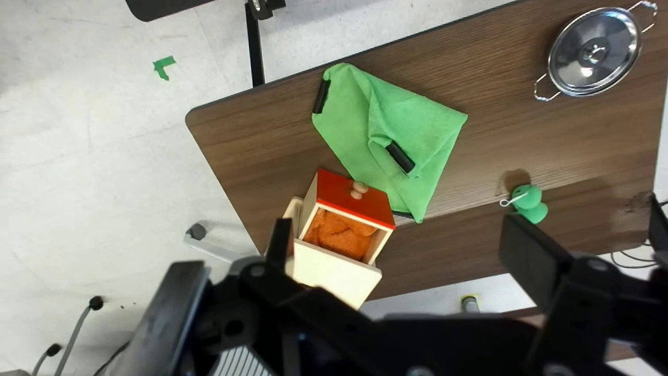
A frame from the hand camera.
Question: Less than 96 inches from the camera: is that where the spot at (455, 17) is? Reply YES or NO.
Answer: YES.

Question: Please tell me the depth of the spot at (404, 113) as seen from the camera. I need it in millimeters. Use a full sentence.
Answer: Looking through the camera, the spot at (404, 113) is about 507 millimeters away.

